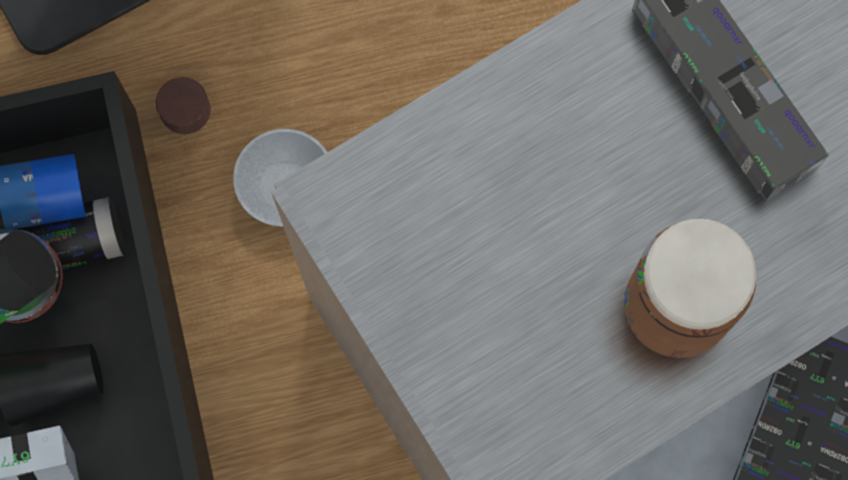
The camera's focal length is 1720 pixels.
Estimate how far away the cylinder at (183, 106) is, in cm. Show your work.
True span ≈ 5.6 cm
Edge pixels: (170, 80), (196, 131)
Apparent span = √((196 − 170)² + (131 − 80)²) = 57 px
Distance = focal length × true span / apparent span = 1720 × 5.6 / 57 = 169.0 cm
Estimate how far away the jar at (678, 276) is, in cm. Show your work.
True span ≈ 7.9 cm
Edge pixels: (648, 246), (730, 329)
Apparent span = √((730 − 648)² + (329 − 246)²) = 117 px
Distance = focal length × true span / apparent span = 1720 × 7.9 / 117 = 116.1 cm
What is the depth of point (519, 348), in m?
1.257
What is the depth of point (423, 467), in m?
1.492
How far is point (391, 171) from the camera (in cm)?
128.8
